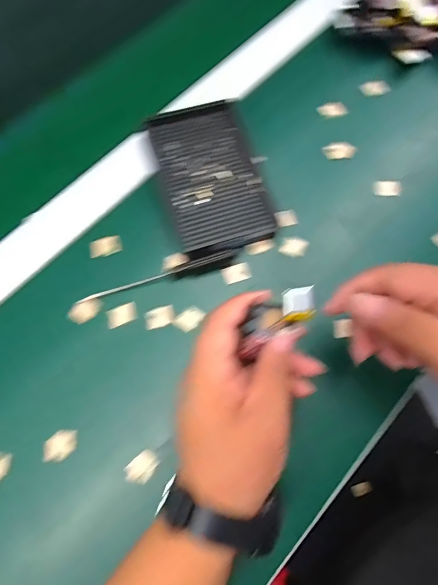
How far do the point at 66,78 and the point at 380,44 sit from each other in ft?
2.217

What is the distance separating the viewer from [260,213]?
33.2 cm

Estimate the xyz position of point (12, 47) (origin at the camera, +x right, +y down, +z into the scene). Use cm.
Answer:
(-40.4, -47.9, 76.3)

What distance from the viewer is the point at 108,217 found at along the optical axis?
34.6 centimetres

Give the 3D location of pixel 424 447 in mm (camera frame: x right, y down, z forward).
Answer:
(260, 195, 469)

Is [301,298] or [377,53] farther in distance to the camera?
[377,53]

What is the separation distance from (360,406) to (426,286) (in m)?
0.130

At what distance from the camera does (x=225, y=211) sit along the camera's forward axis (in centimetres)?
33.5

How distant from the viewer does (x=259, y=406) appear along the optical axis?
9.06 inches

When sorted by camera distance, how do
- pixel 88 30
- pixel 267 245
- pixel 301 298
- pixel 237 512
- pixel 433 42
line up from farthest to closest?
pixel 88 30 > pixel 433 42 > pixel 267 245 > pixel 301 298 > pixel 237 512

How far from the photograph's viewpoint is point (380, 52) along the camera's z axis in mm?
402

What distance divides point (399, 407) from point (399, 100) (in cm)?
32.4

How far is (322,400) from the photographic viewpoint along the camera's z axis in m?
0.324

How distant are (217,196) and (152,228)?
0.216 ft

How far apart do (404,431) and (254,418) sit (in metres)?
0.351

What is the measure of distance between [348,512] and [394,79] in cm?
47.7

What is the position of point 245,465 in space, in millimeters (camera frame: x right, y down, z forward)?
(15, 102, 219)

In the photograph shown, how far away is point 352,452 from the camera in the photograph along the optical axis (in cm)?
30.9

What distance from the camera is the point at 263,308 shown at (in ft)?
0.831

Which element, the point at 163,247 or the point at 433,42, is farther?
the point at 433,42

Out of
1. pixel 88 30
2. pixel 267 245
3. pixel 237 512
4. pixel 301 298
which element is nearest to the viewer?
pixel 237 512

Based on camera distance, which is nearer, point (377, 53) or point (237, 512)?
point (237, 512)

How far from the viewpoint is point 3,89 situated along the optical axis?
79.9 cm
